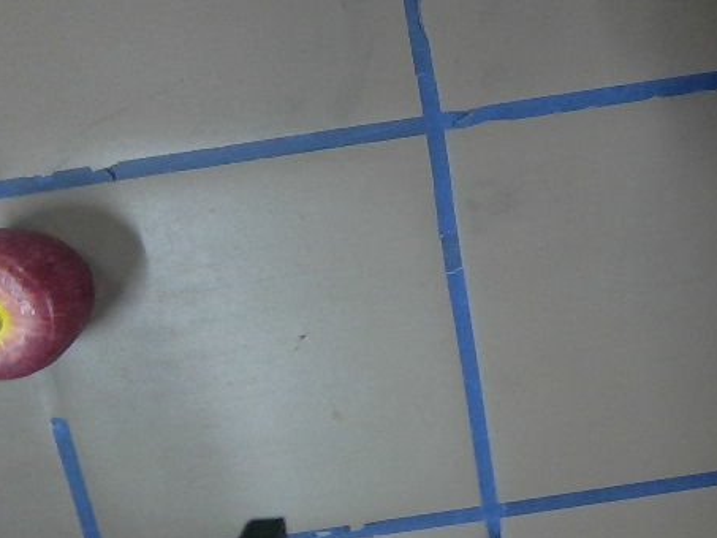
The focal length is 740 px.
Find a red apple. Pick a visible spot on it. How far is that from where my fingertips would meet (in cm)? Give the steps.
Where the fingertips would meet: at (506, 530), depth ~ 16.0 cm
Red apple: at (18, 288), depth ~ 35.6 cm
Ahead = object depth - fingertip depth = 35.6 - 16.0 = 19.6 cm
Right of the fingertips ~ -22.2 cm
Down from the fingertips ~ -4.7 cm
Distance = sqrt(ahead**2 + right**2 + down**2) = sqrt(19.6**2 + (-22.2)**2 + (-4.7)**2) = 30.0 cm
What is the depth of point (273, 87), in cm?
39.6
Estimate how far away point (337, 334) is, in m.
0.428
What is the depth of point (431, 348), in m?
0.431
